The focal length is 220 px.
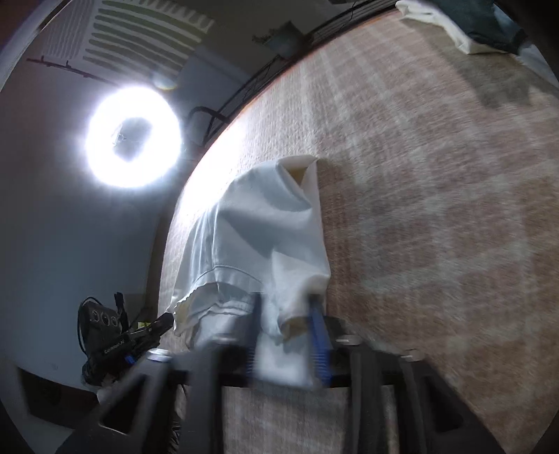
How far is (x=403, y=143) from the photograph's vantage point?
10.9 centimetres

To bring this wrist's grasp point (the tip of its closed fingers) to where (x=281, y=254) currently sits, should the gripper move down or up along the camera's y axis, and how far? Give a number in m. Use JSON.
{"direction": "up", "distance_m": 0.029}

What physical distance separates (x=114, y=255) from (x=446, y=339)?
2579 millimetres

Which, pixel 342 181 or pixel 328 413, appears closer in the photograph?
pixel 328 413

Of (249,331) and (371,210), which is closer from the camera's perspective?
(249,331)

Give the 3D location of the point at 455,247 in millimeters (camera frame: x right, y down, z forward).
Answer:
(80, 2, 75)

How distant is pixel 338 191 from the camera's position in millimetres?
138

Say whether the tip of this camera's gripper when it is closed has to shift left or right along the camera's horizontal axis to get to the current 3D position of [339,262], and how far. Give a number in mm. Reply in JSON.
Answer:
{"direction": "right", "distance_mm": 33}

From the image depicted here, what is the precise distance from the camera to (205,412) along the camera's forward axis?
0.141 feet

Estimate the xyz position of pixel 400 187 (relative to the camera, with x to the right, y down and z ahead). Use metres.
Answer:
(0.067, -0.031, 0.105)

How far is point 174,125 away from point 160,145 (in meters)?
0.070

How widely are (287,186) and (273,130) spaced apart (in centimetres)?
13.4

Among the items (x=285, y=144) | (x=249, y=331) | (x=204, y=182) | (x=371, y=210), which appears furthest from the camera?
(x=204, y=182)

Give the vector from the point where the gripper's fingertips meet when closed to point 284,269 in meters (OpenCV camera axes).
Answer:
(0.002, -0.020, 0.001)

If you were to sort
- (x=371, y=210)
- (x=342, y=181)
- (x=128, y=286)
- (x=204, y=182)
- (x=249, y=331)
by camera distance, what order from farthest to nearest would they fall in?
(x=128, y=286) → (x=204, y=182) → (x=342, y=181) → (x=371, y=210) → (x=249, y=331)

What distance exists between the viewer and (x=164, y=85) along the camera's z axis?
2.114 ft

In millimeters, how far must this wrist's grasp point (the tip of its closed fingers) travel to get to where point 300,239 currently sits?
41

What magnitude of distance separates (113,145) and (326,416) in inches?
27.51

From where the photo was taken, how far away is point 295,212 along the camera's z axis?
144 millimetres

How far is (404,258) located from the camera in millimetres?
93

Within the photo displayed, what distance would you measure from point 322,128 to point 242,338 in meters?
0.174

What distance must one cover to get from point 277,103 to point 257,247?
228 mm

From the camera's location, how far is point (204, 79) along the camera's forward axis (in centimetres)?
106.2

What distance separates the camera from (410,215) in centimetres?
9.7

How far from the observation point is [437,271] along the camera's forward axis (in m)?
0.079

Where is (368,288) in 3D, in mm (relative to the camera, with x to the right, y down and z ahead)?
(46, 24, 103)

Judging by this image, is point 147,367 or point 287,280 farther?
point 287,280
